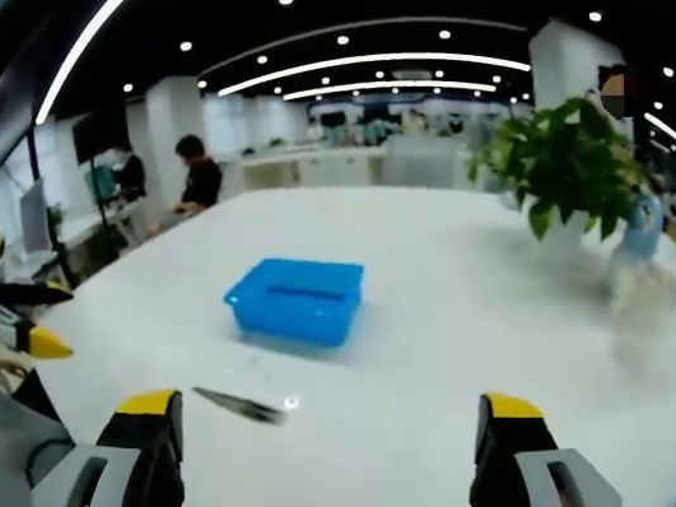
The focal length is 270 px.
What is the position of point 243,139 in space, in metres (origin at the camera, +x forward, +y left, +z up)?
(4.817, 1.853, 2.287)

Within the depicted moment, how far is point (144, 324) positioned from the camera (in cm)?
36.9

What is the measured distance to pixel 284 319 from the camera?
0.32 m

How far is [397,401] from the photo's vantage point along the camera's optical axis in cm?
24.0

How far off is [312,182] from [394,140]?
1417mm

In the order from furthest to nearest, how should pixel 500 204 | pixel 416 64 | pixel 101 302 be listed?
pixel 416 64
pixel 500 204
pixel 101 302

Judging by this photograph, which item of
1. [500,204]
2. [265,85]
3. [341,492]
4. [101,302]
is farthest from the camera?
[265,85]

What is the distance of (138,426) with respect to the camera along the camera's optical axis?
0.187ft

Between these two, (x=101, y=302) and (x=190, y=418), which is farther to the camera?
(x=101, y=302)

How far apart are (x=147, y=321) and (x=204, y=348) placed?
6.27 inches

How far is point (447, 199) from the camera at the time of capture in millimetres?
865

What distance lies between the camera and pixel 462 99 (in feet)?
13.89

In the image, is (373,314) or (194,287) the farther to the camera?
(194,287)

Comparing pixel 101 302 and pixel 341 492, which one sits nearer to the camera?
pixel 341 492

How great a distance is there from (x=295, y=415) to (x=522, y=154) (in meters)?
0.54

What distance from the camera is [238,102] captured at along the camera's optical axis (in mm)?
4537

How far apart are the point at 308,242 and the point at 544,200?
19.65 inches

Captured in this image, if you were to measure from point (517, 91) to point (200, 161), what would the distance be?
18.305 feet

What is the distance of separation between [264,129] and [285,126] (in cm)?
44.3

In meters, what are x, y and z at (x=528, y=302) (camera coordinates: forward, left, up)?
(0.348, -0.305, -0.075)

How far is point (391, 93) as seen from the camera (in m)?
4.51

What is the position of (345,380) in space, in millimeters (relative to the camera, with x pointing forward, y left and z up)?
(272, -9, -138)

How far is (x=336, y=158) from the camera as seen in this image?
2570 mm
